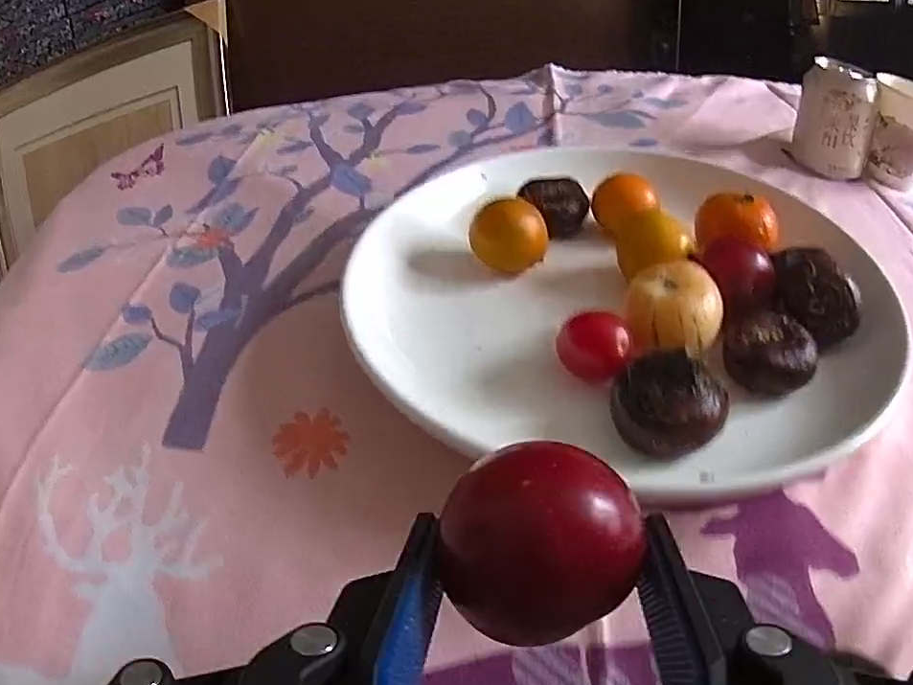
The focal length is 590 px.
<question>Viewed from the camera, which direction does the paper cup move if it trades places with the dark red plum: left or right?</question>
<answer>Left.</answer>
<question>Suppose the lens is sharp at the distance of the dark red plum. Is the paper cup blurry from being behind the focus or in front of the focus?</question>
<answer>Behind the focus.</answer>
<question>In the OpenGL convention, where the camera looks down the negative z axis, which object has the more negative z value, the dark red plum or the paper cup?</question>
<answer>The paper cup.</answer>
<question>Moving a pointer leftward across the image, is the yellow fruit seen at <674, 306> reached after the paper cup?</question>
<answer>Yes.</answer>
